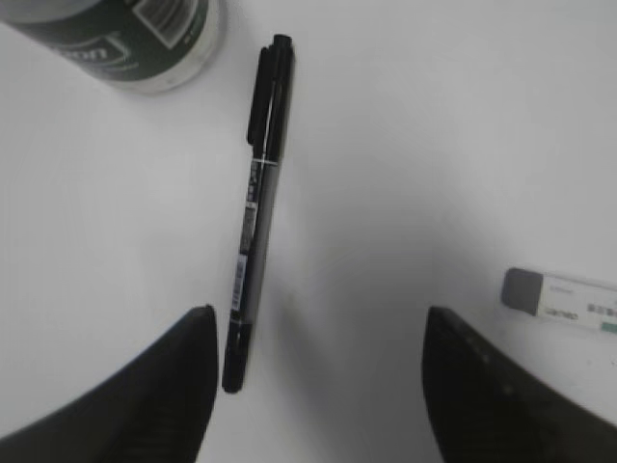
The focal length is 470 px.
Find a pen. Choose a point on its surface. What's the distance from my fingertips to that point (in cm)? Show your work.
Where the fingertips would meet: pixel (319, 354), depth ≈ 12.0 cm
Pen: pixel (255, 207), depth ≈ 18.2 cm
Ahead = object depth - fingertip depth = 18.2 - 12.0 = 6.2 cm
Right of the fingertips ≈ -2.3 cm
Down from the fingertips ≈ -3.8 cm
Total distance = √(ahead² + right² + down²) = √(6.2² + (-2.3)² + (-3.8)²) = 7.6 cm
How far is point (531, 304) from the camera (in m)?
0.18
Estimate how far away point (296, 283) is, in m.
0.19
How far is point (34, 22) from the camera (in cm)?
11.6
